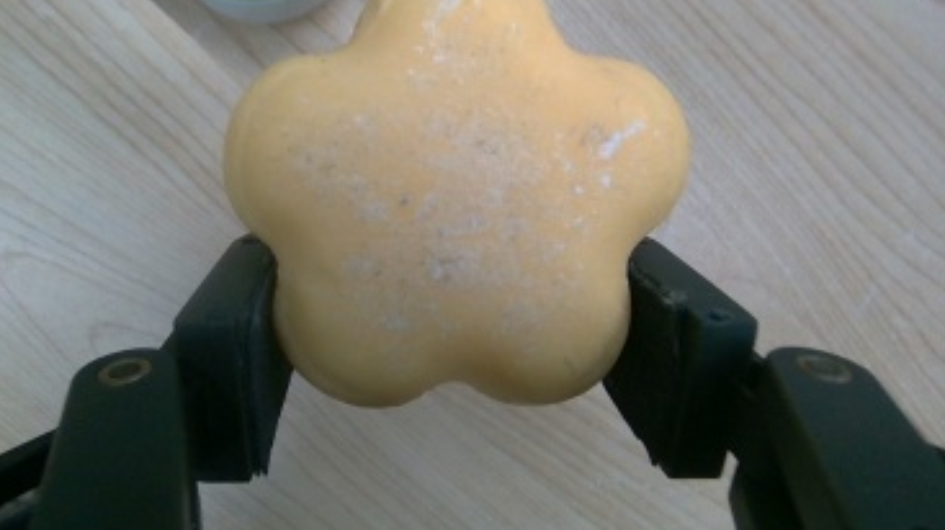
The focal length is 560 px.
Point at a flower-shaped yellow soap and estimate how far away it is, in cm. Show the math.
Location: (457, 158)
Endpoints: (227, 185), (683, 178)
Span in pixels = √((683 − 227)² + (185 − 178)²) = 456 px
Physical span ≈ 6.0 cm
Distance from the camera = focal length × physical span ÷ span in pixels = 560 × 6.0 ÷ 456 = 7.4 cm
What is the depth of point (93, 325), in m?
0.147
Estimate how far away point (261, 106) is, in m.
0.069
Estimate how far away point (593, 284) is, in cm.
7.3
